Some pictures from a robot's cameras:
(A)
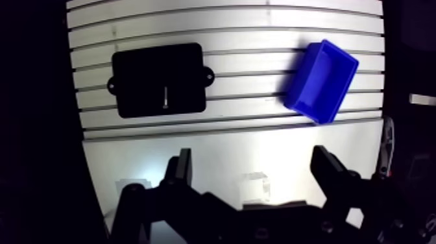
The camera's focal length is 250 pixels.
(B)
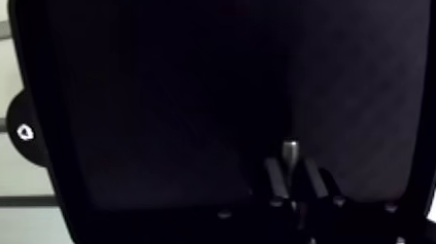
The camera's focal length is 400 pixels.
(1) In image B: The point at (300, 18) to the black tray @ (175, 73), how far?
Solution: 58mm
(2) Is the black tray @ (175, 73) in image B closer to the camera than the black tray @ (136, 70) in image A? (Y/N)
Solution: Y
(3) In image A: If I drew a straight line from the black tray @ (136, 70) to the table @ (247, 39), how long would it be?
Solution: 249mm
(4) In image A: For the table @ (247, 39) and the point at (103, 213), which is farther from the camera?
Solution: the point at (103, 213)
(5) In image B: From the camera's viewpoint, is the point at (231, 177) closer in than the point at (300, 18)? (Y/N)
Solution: N
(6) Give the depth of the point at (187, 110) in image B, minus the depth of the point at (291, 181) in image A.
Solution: -423mm
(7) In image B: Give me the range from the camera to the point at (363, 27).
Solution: 165mm
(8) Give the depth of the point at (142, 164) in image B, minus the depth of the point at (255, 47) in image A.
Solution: -326mm
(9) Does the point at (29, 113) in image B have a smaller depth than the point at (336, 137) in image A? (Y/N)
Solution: Y
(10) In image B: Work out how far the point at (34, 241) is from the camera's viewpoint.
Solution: 224mm
